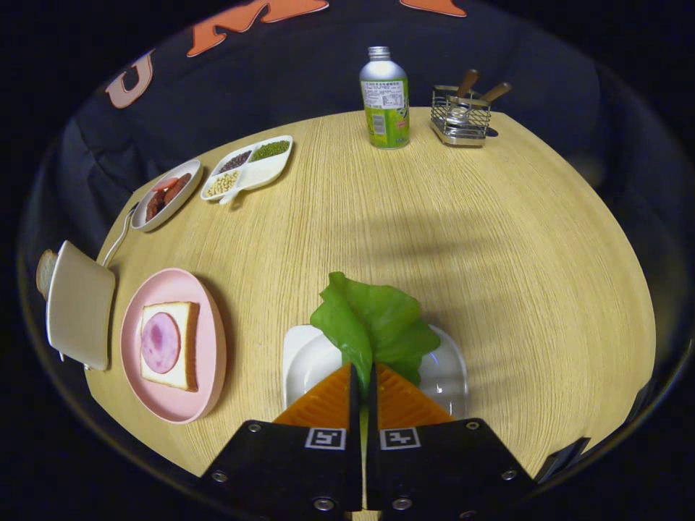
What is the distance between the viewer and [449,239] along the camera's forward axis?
0.218m

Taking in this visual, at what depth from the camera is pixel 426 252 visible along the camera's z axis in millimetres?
216

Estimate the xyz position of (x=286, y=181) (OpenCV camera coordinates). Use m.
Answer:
(-0.088, -0.128, 0.313)

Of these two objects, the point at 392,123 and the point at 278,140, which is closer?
the point at 392,123

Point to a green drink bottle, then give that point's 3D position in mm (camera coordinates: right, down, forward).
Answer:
[386,101], at (43, -230, 231)

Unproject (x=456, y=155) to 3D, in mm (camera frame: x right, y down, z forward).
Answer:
(152, -176, 283)

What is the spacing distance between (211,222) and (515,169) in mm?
450

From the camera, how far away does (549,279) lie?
0.566ft

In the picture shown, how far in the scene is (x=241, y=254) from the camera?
0.262 m

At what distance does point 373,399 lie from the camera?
9.4cm

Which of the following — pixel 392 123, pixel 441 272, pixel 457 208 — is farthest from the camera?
pixel 392 123

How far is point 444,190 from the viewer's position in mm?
251

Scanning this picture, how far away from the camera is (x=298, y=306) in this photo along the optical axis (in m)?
0.215

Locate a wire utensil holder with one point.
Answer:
[461,116]

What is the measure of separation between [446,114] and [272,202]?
281 mm

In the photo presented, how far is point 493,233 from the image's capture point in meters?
0.211

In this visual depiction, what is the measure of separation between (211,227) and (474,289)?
342mm

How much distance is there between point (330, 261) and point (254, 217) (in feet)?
0.446

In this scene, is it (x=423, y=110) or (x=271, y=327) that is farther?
(x=423, y=110)
